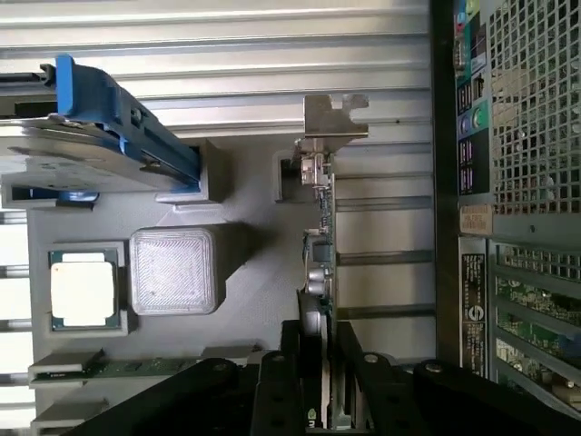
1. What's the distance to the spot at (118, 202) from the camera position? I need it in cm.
25.6 cm
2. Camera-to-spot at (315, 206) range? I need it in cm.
25.7 cm
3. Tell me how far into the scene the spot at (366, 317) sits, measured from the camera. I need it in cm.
26.2 cm
